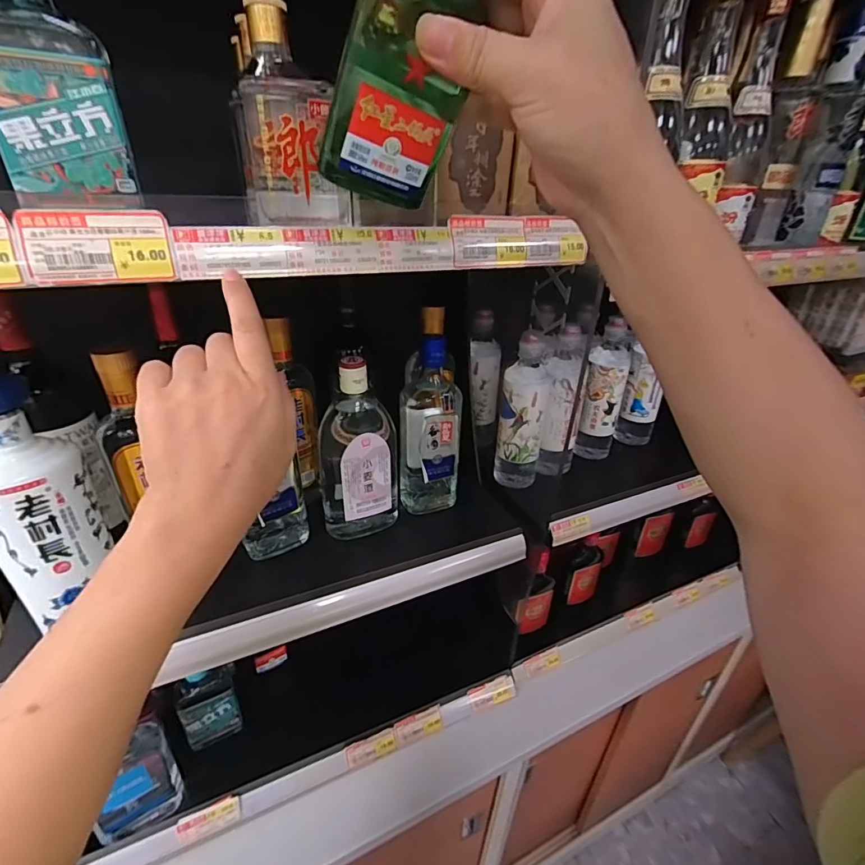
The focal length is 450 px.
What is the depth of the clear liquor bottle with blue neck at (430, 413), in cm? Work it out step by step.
Endpoints: (429, 334), (429, 513)
Real size ~ 22.7 cm
Size in pixels = 513 - 334 = 179 px
Depth = focal length * real size / size in pixels = 450 * 22.7 / 179 = 57.1 cm
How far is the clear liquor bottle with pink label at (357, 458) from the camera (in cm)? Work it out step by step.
Endpoints: (353, 352), (360, 538)
Real size ~ 22.3 cm
Size in pixels = sqrt((360 - 353)**2 + (538 - 352)**2) = 186 px
Depth = focal length * real size / size in pixels = 450 * 22.3 / 186 = 54.0 cm
